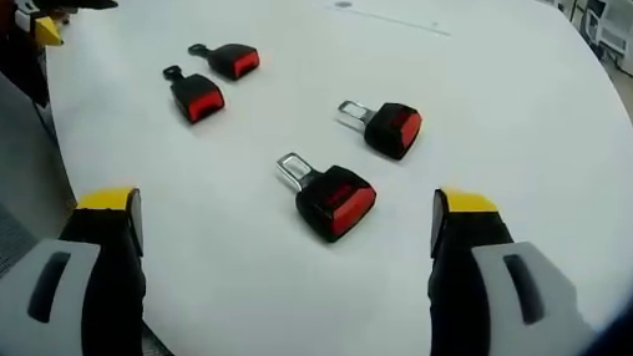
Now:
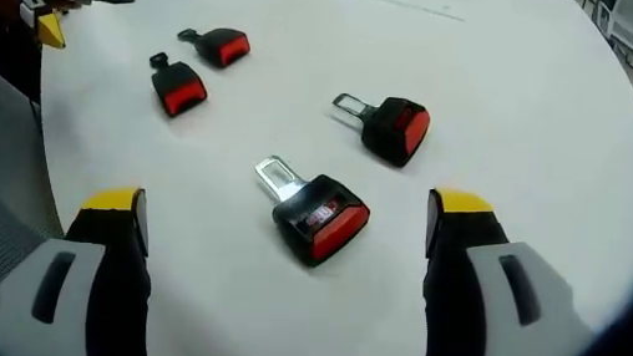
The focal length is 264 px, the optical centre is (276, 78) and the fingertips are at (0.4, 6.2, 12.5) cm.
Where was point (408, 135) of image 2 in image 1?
[403, 132]
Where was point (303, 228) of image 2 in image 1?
[324, 207]
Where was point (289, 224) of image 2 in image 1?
[311, 206]
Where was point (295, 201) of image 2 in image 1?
[314, 187]
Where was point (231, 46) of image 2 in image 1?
[243, 60]
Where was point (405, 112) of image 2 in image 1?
[400, 114]
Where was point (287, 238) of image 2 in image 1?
[308, 219]
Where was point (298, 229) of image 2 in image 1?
[320, 208]
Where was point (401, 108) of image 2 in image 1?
[397, 111]
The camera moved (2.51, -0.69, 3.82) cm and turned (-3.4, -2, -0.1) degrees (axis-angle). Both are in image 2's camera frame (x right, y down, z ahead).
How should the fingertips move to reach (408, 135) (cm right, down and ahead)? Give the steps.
Same point in image 1: (403, 132)
Lens distortion: large, but it has little effect on this depth
With the camera's turn undone = (403, 132) rotated by (3.4, 2, 0.1) degrees = (413, 117)
Disparity in y = 117 - 135 = -18 px
Pixels from centre = 117 - 78 = 39 px
Depth = (focal length * move down - pixels from centre * move ahead) / disparity = (264 * (-0.69) - 39 * 3.82) / (-18) = (-182.16 - 148.98) / (-18) = -331.14 / (-18) = 18.4 cm
Right of the camera: about 10.3 cm
Down from the camera: about 4.4 cm
From the fingertips = (right, down, depth) - fingertips = (10.3, 4.4, 18.4) - (0.4, 6.2, 12.5) = (9.9, -1.8, 5.9) cm
Between the fingers? no
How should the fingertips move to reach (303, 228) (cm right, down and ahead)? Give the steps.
Same point in image 1: (324, 207)
Lens distortion: too large to triangulate
Estimated depth: about 14.2 cm
Right of the camera: about 1.7 cm
Down from the camera: about 9.2 cm
From the fingertips = (right, down, depth) - fingertips = (1.7, 9.2, 14.2) - (0.4, 6.2, 12.5) = (1.3, 3.0, 1.7) cm
Between the fingers? no
